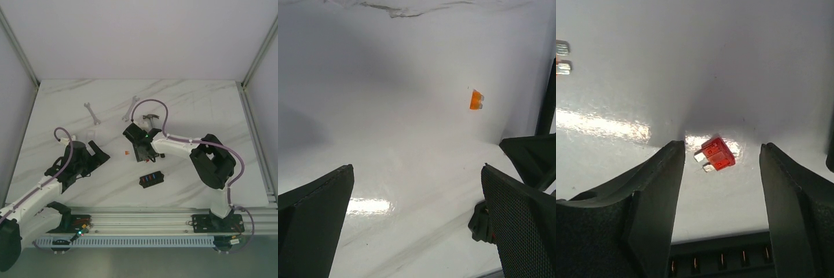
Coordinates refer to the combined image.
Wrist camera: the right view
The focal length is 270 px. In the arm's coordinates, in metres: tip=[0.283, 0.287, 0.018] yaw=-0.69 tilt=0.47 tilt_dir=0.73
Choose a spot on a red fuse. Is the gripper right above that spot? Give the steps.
Red fuse: at (714, 153)
Where the gripper would land: (716, 145)
Error right in the picture: about -0.001 m
Error up in the picture: about -0.006 m
Picture right, in the arm's axes = (cos(yaw), sin(yaw)) = (cos(-0.69), sin(-0.69)) = (0.771, -0.637)
Picture up, in the arm's axes = (-sin(yaw), cos(yaw)) = (0.637, 0.771)
Move = error right * picture right + error up * picture up = -0.001 * (0.771, -0.637) + (-0.006) * (0.637, 0.771) = (-0.005, -0.004) m
Goal = tip + move = (0.283, 0.287) + (-0.005, -0.004) = (0.278, 0.283) m
Length of the move = sqrt((-0.005)^2 + (-0.004)^2) = 0.006 m
Lined up (within 0.02 m)? 0.006 < 0.02, so yes
